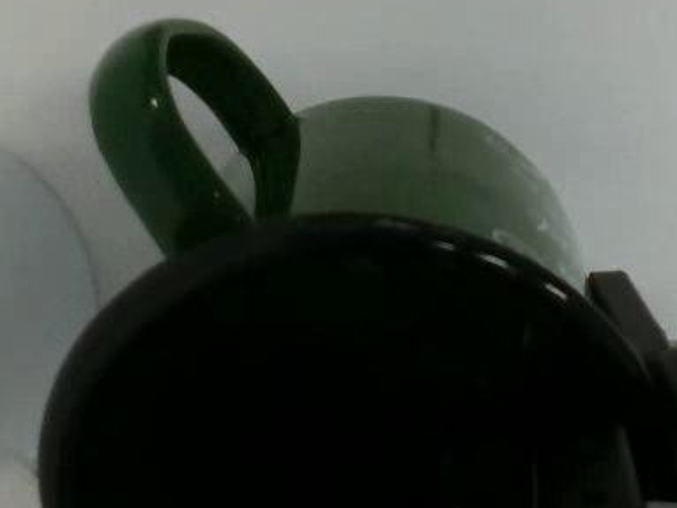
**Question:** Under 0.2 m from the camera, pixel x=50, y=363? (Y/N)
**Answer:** N.

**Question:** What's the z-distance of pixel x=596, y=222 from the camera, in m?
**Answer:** 0.282 m.

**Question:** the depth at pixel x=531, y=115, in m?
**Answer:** 0.281 m.

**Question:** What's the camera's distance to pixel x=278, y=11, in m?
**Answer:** 0.291 m.

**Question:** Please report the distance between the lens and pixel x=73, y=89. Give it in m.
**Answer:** 0.304 m.

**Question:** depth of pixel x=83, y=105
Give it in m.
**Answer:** 0.303 m.

